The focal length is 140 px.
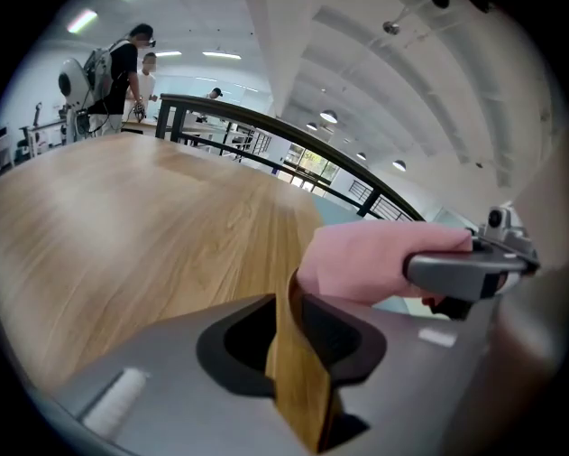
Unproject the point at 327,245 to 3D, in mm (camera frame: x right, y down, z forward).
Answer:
(39, 16, 119)

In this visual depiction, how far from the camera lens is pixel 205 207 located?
24.6cm

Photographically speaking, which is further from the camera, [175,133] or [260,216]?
[175,133]

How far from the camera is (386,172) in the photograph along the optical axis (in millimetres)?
5659

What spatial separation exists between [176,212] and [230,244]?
0.385 ft

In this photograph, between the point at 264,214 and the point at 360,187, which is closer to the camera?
the point at 264,214

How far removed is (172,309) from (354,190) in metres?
8.069

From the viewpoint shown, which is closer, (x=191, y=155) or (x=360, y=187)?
(x=191, y=155)

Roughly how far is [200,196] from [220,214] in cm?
7.6

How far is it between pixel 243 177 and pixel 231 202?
207mm

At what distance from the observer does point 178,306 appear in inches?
4.15

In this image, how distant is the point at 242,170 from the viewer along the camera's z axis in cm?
52.3

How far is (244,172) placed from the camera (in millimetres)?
516

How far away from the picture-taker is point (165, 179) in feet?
0.859

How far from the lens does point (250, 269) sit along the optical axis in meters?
0.182

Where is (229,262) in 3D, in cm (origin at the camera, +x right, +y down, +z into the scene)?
(-7.5, 4.7, 17.7)

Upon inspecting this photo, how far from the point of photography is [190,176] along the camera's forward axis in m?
0.317
